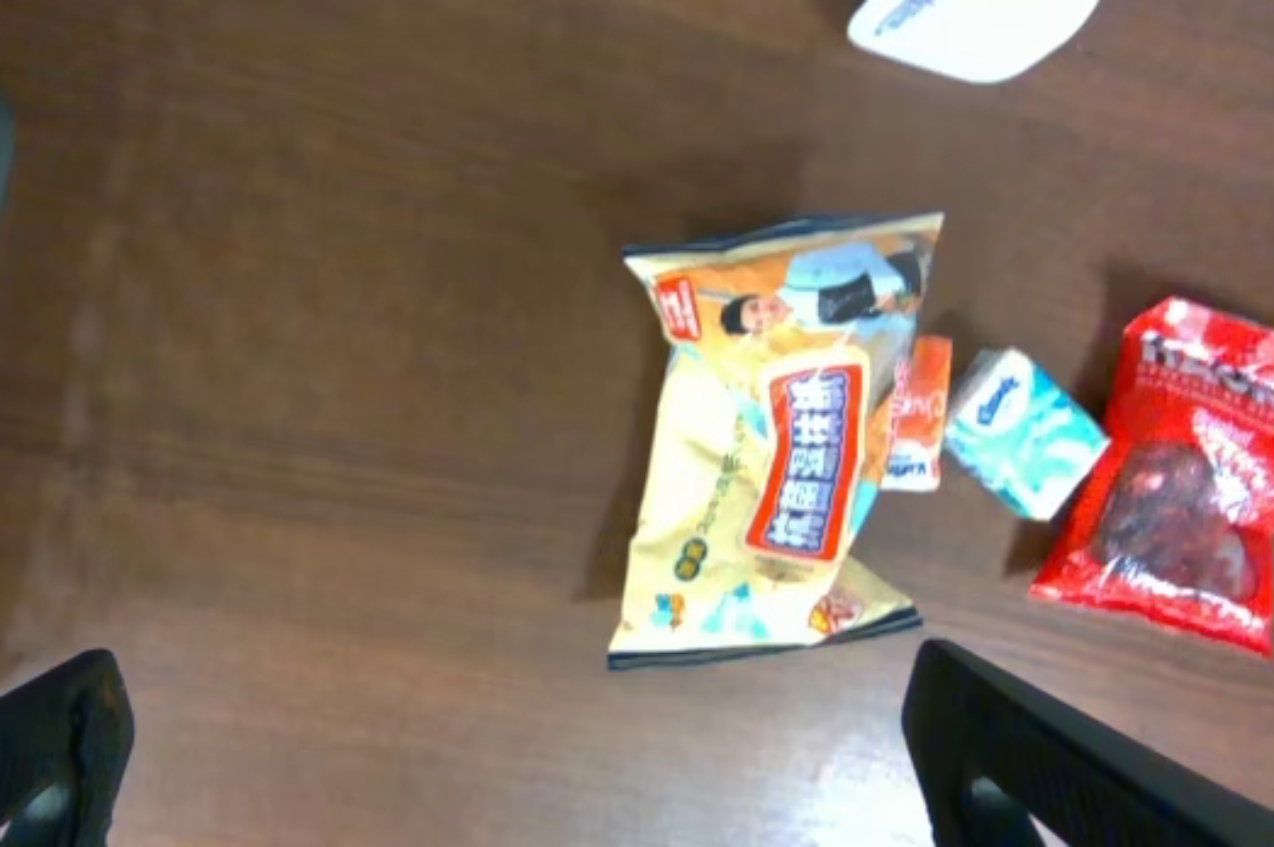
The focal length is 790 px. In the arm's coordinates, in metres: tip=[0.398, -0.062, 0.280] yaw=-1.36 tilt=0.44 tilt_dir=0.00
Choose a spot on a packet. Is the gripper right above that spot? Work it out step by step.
Packet: pixel (1163, 556)
Spot straight below the gripper: (463, 464)
Error right in the image ≈ 0.342 m
Error up in the image ≈ -0.041 m
Image right, in the arm's axes = (cos(yaw), sin(yaw)) = (cos(-1.36), sin(-1.36)) = (0.209, -0.978)
Image up, in the arm's axes = (-sin(yaw), cos(yaw)) = (0.978, 0.209)
Move = error right × image right + error up × image up = 0.342 × (0.209, -0.978) + (-0.041) × (0.978, 0.209) = (0.031, -0.343) m
Goal = tip + move = (0.398, -0.062) + (0.031, -0.343) = (0.429, -0.405) m
Length of the move = √(0.031² + (-0.343)²) = 0.344 m
Lined up (within 0.02 m)? 0.344 ≥ 0.02, so no
